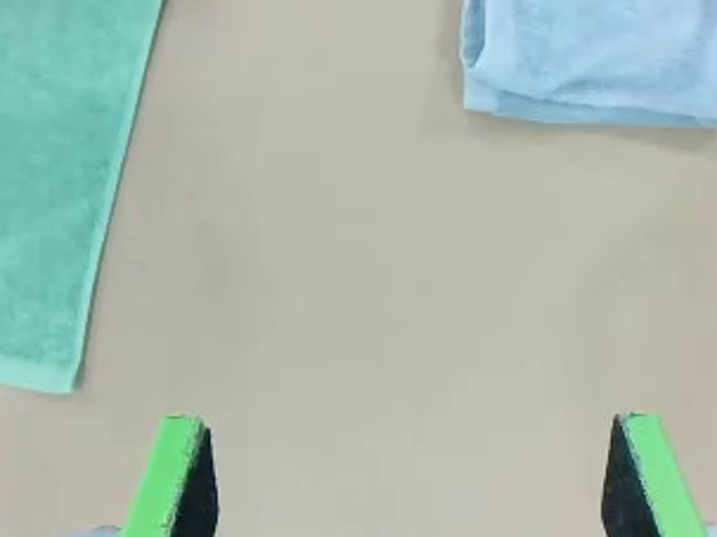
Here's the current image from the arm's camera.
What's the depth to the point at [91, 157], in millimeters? 555
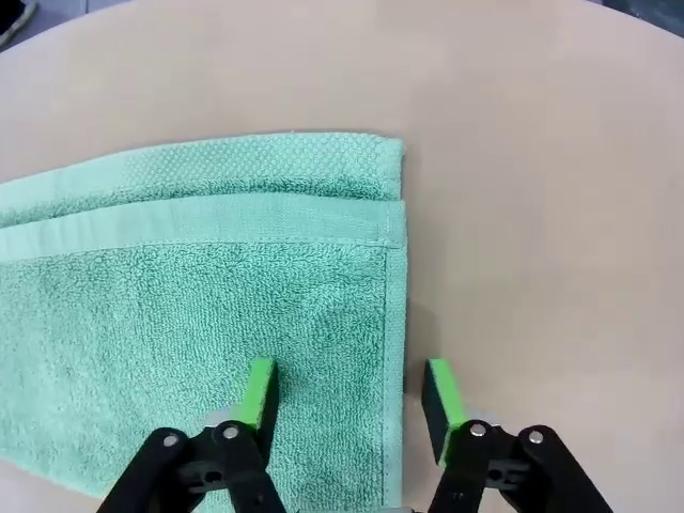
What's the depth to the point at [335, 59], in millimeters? 137
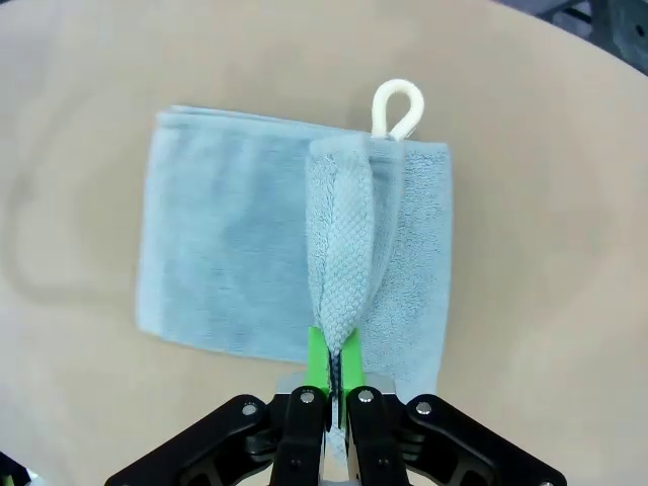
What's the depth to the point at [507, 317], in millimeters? 258
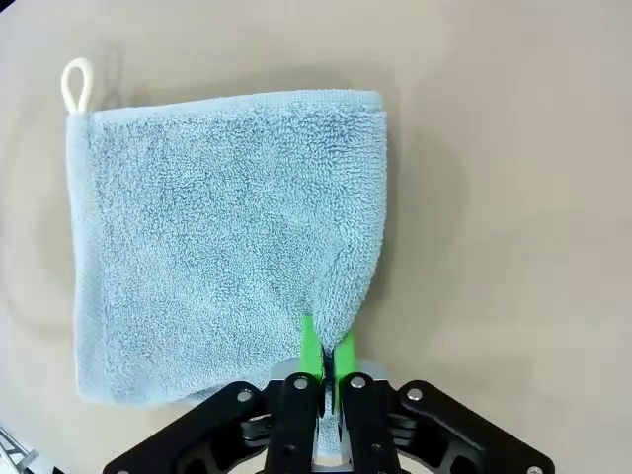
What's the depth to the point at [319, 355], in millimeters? 121
